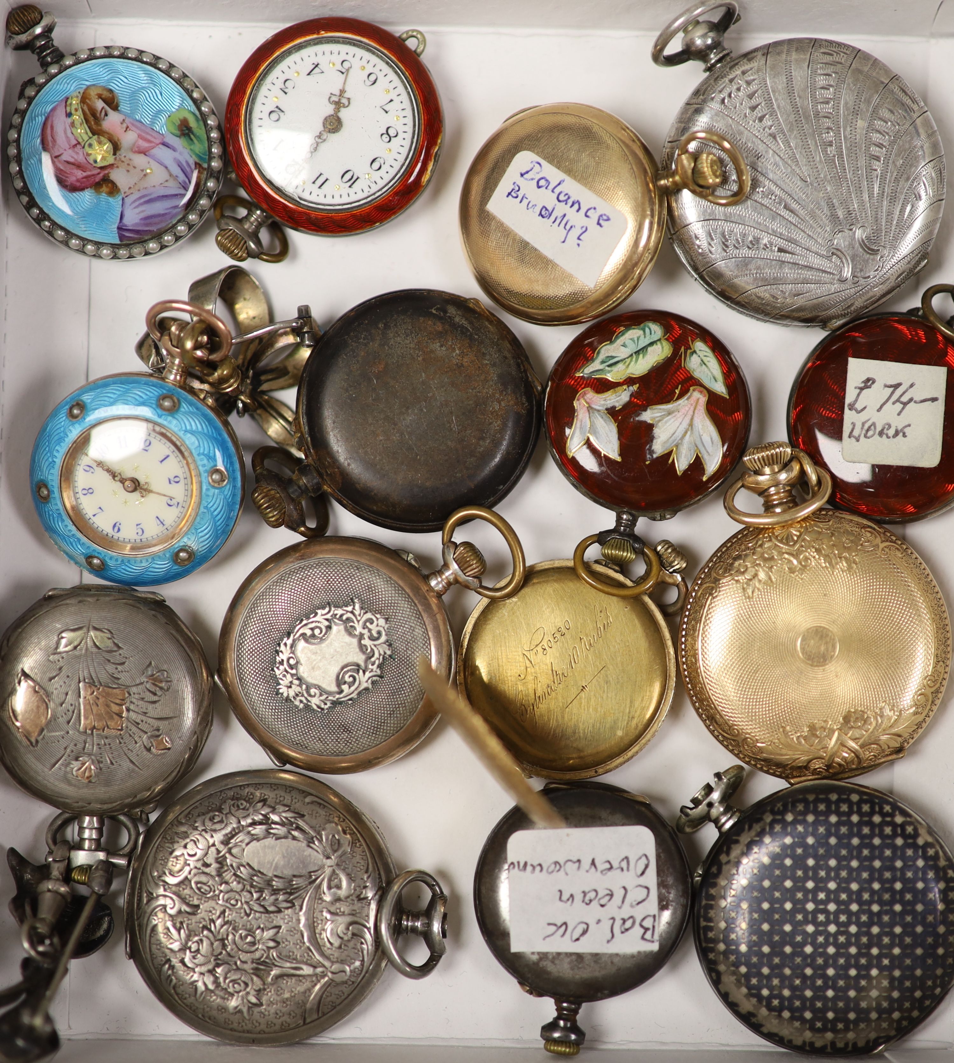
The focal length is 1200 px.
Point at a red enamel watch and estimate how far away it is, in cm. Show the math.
Pixel: (331, 127)
Edge pixels: (224, 249), (416, 30)
Apparent span = sqrt((416 - 224)^2 + (249 - 30)^2) = 291 px
Physical span ≈ 3.9 cm
Depth = focal length * physical span / apparent span = 1200 * 3.9 / 291 = 16.1 cm
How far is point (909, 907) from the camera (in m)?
0.158
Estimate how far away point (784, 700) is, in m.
0.160
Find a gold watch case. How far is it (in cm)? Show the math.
Pixel: (812, 631)
Edge pixels: (768, 446), (848, 775)
Apparent span = sqrt((848 - 768)^2 + (775 - 446)^2) = 339 px
Physical span ≈ 4.5 cm
Depth = focal length * physical span / apparent span = 1200 * 4.5 / 339 = 15.9 cm
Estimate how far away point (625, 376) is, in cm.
15.7
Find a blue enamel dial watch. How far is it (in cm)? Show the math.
Pixel: (161, 445)
Edge pixels: (81, 567), (259, 289)
Apparent span = sqrt((259 - 81)^2 + (567 - 289)^2) = 330 px
Physical span ≈ 4.4 cm
Depth = focal length * physical span / apparent span = 1200 * 4.4 / 330 = 16.0 cm
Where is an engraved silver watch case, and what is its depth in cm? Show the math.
Pixel: (269, 907)
Edge pixels: (129, 897), (445, 920)
Apparent span = sqrt((445 - 129)^2 + (920 - 897)^2) = 317 px
Physical span ≈ 4.2 cm
Depth = focal length * physical span / apparent span = 1200 * 4.2 / 317 = 15.9 cm
